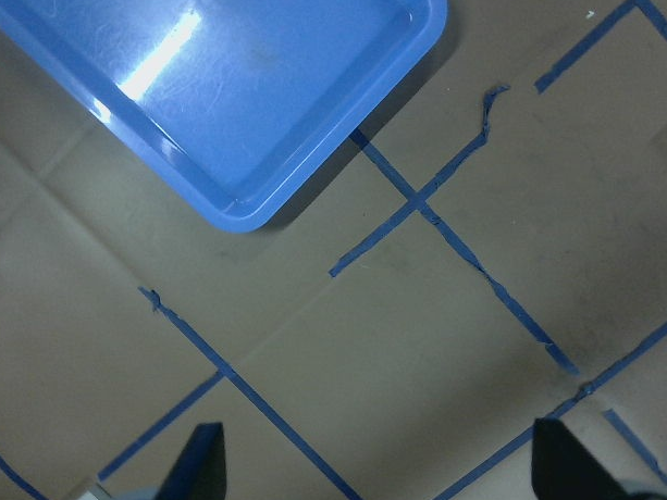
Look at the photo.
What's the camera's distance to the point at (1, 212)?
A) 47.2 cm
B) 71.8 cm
A
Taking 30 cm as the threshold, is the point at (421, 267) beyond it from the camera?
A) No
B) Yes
B
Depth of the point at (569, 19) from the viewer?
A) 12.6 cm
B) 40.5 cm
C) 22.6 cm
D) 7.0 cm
B
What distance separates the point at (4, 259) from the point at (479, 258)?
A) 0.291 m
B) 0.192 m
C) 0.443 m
C
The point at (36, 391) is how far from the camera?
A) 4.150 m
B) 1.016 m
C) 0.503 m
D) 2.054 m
C
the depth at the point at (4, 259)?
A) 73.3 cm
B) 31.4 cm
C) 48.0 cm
C
